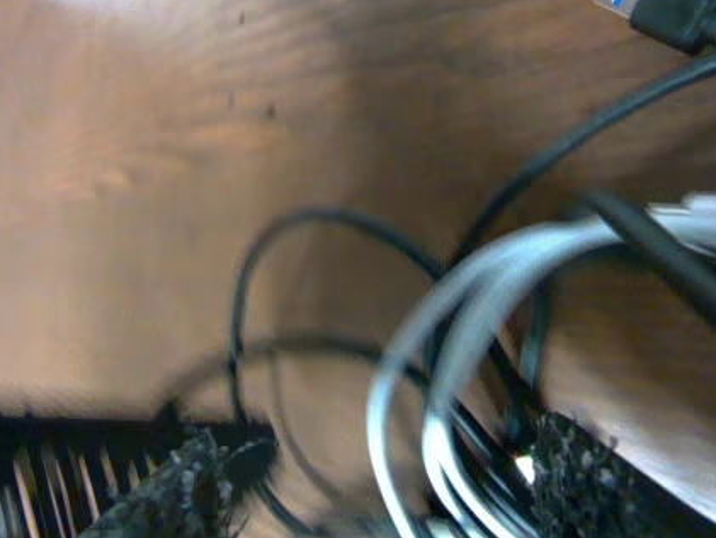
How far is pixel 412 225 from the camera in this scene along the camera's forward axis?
0.176m

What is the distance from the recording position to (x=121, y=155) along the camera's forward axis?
0.363 meters

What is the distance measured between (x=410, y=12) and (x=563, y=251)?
0.337 feet

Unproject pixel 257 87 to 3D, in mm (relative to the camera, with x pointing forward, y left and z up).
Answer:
(253, 46, 83)

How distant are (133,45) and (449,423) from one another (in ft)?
1.117

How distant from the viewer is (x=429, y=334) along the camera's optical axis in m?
0.164

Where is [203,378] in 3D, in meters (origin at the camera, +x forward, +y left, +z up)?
(0.258, 0.072, -0.051)

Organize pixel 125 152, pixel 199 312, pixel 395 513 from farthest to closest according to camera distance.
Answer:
pixel 125 152
pixel 199 312
pixel 395 513

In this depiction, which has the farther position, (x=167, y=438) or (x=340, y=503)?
(x=340, y=503)

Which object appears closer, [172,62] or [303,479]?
[303,479]

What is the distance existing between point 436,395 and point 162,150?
23.5 cm

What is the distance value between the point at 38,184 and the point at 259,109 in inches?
13.76

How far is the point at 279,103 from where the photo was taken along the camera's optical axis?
0.781 feet

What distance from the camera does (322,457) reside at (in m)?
0.195

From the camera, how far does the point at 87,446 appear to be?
4.17 inches

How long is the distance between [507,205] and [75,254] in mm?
354

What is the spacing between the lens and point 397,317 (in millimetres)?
177

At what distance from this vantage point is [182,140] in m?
0.302

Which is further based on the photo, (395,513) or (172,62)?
(172,62)

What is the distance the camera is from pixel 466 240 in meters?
0.161

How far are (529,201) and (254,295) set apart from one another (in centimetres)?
12.9

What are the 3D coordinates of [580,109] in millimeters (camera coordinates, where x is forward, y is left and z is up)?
(140, -57, 41)

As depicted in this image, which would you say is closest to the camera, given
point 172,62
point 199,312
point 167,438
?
point 167,438
